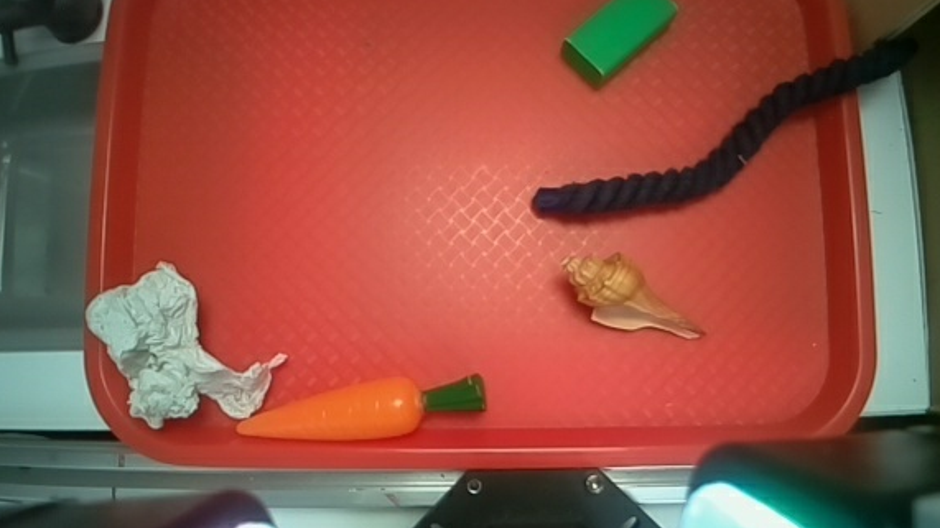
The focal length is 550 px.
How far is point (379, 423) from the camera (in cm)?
26.7
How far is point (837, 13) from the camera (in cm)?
28.8
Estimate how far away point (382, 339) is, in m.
0.28
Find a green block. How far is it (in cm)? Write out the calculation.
Location: (619, 30)
Opposite edges: (600, 9), (639, 53)
Span in pixels = √((639 - 600)² + (53 - 9)²) = 59 px
Physical span ≈ 3.2 cm
Distance = focal length · physical span / span in pixels = 550 · 3.2 / 59 = 29.8 cm
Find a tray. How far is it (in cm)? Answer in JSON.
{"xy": [132, 260], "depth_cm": 28.0}
